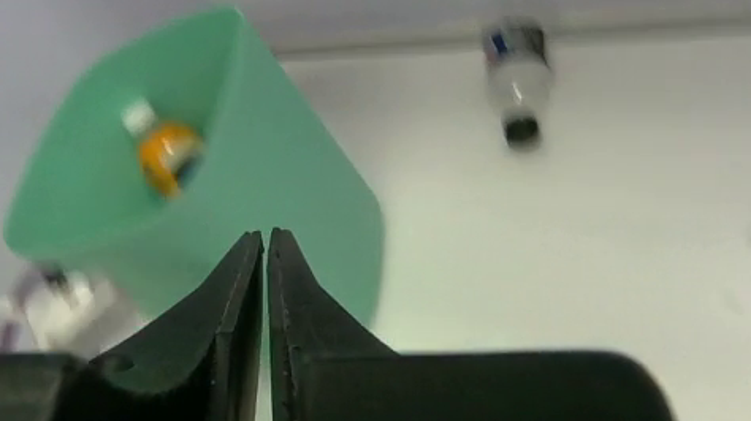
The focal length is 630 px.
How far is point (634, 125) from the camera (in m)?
0.515
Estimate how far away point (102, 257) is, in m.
0.417
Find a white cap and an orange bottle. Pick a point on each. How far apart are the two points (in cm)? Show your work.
White cap: at (138, 114), depth ≈ 56.7 cm
Orange bottle: at (170, 149), depth ≈ 55.4 cm
Difference in the image plane ≈ 4.5 cm
Depth difference = 56.7 - 55.4 = 1.3 cm
Straight-line distance = sqrt(difference in the image plane^2 + depth difference^2) = sqrt(4.5^2 + 1.3^2) = 4.7 cm
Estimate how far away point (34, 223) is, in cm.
47.0
